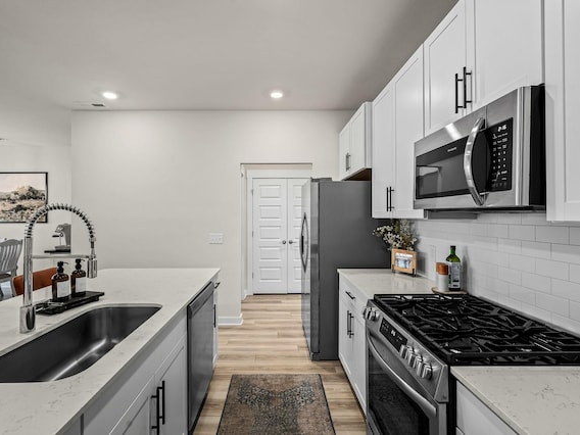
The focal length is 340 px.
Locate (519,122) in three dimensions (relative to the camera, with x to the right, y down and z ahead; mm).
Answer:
(740, -309, 1137)

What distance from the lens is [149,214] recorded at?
13.7 ft

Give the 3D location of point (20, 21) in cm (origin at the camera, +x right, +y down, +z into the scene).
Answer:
(-183, -133, 225)

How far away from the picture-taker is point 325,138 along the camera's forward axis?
4.24 metres

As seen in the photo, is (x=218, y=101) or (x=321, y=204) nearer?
(x=321, y=204)

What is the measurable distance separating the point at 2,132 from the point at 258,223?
4.17 metres

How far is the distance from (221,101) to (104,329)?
288cm

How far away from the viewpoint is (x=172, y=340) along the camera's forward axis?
1587 mm

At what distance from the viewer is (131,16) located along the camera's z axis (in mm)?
2210

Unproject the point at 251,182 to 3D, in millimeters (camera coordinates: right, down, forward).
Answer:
(-654, -596, 5764)

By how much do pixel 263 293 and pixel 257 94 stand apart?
11.1 feet

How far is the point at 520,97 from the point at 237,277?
3.56m

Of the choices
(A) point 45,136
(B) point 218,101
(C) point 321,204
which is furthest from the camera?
(A) point 45,136

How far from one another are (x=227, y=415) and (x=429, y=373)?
5.44 ft

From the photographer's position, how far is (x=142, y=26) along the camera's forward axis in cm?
232

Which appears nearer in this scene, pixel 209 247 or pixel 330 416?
pixel 330 416

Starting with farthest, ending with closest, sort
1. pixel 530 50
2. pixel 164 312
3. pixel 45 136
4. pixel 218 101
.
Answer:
1. pixel 45 136
2. pixel 218 101
3. pixel 164 312
4. pixel 530 50

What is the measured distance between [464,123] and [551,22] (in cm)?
47

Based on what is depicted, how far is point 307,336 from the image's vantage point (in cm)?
342

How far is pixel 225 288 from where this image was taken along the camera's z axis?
164 inches

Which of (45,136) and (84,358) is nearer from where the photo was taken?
(84,358)

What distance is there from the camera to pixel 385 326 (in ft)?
5.24

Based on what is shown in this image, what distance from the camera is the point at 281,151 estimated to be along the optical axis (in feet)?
13.8
